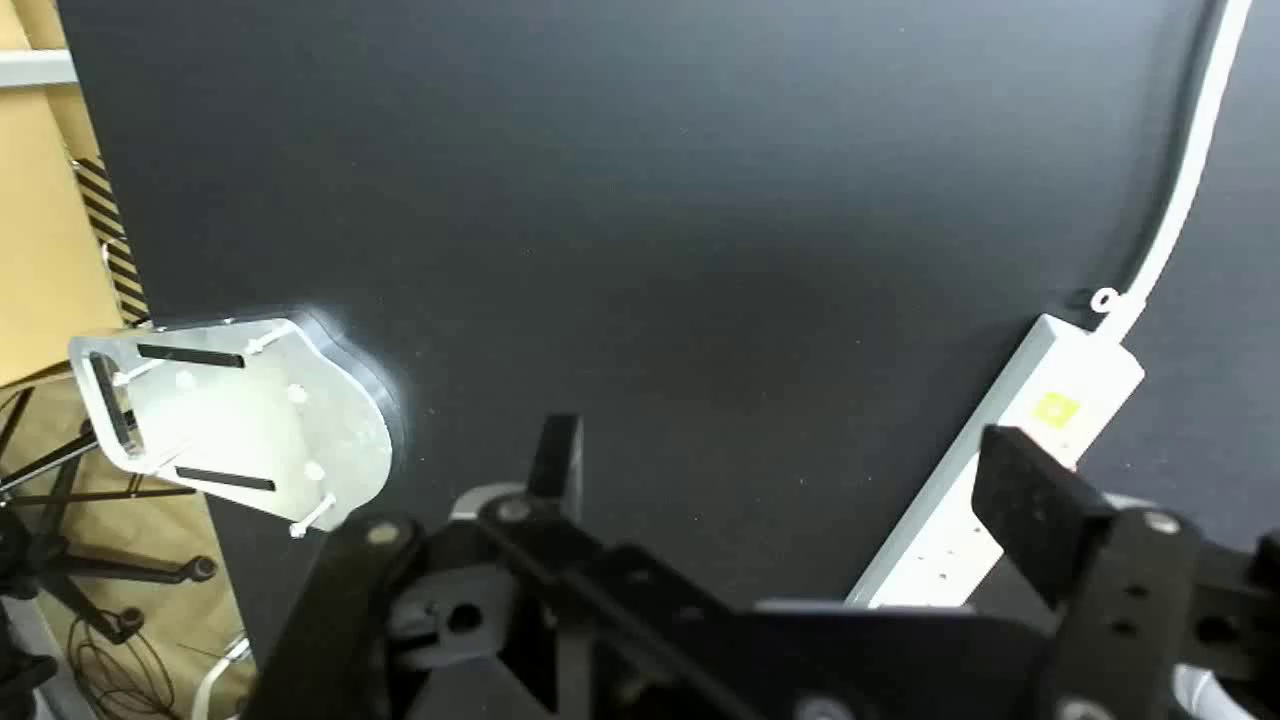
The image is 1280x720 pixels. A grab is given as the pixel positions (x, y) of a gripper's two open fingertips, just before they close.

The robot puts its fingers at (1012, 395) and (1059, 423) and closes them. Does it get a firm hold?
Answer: No

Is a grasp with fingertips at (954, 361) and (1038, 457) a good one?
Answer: No

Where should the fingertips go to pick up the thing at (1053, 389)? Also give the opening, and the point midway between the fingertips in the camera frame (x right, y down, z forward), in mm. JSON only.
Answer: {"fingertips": [[1002, 331], [1143, 396]], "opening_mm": 88, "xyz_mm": [251, 0, 430]}

